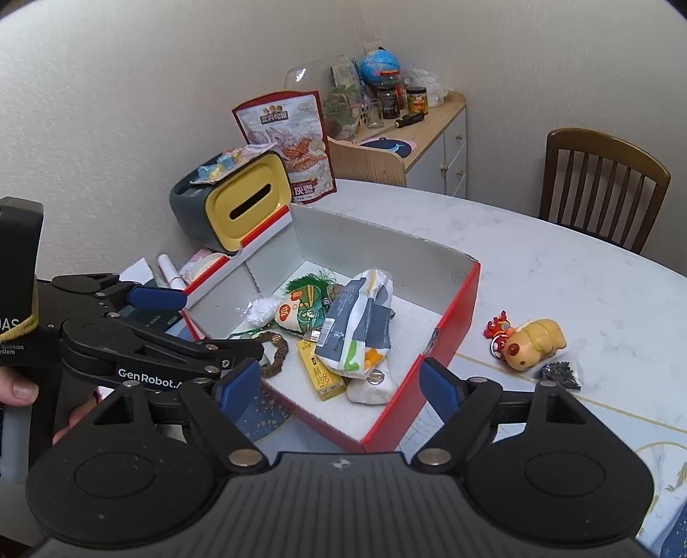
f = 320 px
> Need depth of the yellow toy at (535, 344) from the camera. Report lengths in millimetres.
284 millimetres
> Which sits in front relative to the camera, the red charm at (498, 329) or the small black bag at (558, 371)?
the small black bag
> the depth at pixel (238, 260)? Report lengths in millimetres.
392 millimetres
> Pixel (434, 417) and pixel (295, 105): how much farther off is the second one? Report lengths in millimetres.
192 millimetres
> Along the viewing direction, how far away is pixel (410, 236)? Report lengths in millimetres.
336 millimetres
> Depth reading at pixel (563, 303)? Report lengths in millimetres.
355 millimetres
